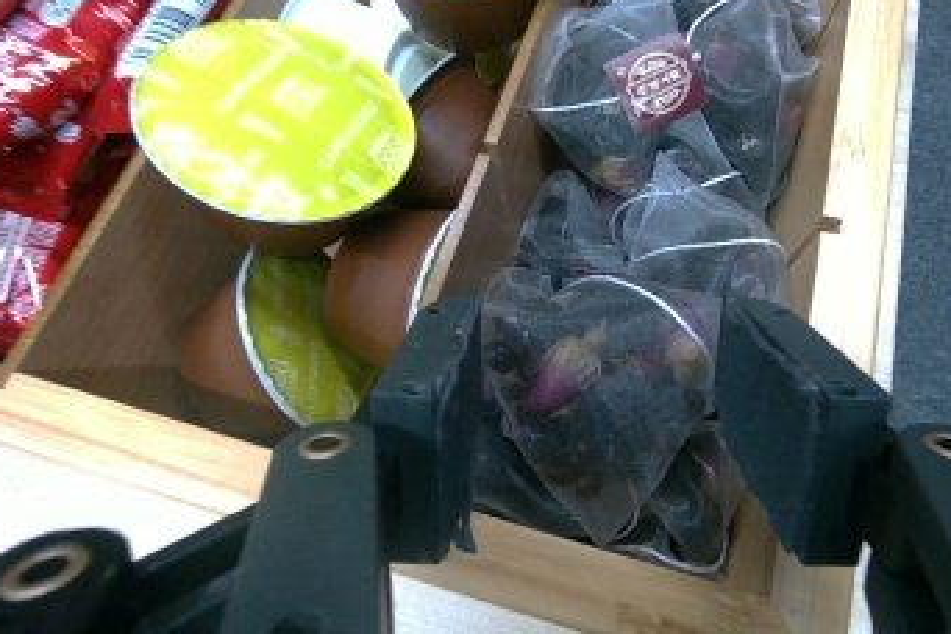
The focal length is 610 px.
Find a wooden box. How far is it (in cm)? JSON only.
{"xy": [79, 404], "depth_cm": 10.6}
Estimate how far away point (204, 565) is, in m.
0.059
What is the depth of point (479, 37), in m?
0.146
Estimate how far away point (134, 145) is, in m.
0.142
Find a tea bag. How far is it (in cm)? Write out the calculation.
Position in the image: (599, 346)
Endpoints: (581, 525), (603, 276)
Apparent size = sqrt((603 - 581)**2 + (525 - 276)**2) = 250 px
Actual size ~ 4.9 cm
Distance = focal length * actual size / apparent size = 610 * 4.9 / 250 = 12.0 cm
